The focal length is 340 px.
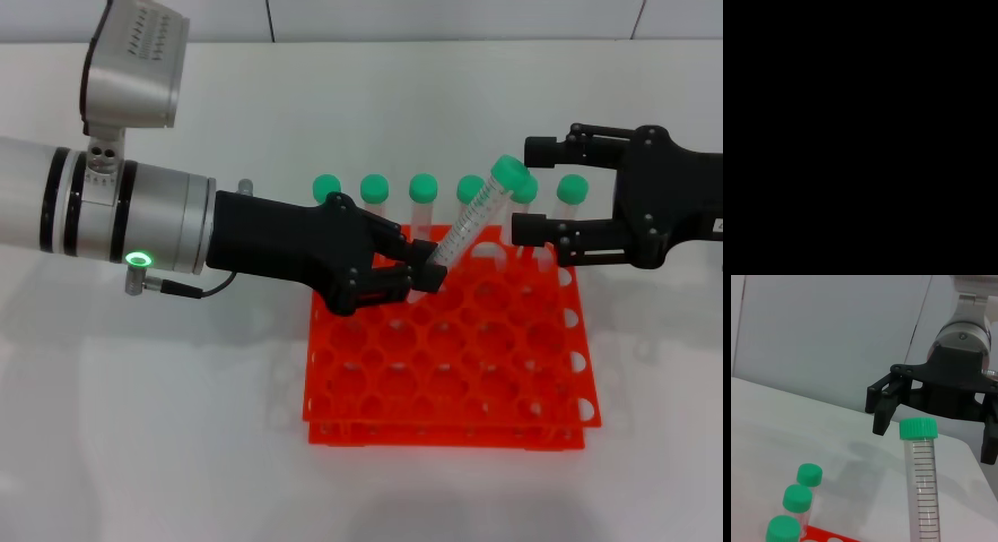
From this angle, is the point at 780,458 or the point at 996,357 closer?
the point at 780,458

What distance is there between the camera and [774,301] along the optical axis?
0.74 m

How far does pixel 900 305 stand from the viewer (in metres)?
0.74

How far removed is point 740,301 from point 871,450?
0.44 meters

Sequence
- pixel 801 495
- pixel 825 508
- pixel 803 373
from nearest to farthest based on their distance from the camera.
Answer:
pixel 801 495 → pixel 825 508 → pixel 803 373

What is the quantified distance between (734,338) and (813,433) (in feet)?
1.05

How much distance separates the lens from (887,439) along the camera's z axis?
69.6 cm

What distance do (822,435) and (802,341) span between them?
25.5cm

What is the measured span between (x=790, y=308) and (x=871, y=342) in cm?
19.5

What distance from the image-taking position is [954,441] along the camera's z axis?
2.606 feet

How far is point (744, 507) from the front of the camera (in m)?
0.39

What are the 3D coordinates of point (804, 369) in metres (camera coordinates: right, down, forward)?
(-0.142, -0.091, 0.793)

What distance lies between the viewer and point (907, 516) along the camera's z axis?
46.7cm

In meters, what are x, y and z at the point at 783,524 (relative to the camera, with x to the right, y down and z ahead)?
(-0.051, 0.073, 0.211)

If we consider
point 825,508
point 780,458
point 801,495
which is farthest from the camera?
point 780,458

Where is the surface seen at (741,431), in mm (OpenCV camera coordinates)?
(-205, 39, 557)

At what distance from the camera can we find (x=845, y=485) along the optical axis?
49.5 cm

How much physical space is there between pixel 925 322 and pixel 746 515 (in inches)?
21.53

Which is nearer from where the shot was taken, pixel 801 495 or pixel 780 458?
pixel 801 495

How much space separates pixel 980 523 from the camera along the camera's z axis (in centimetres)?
50.4

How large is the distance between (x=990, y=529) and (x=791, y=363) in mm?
533

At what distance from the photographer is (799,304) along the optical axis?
74.2 cm
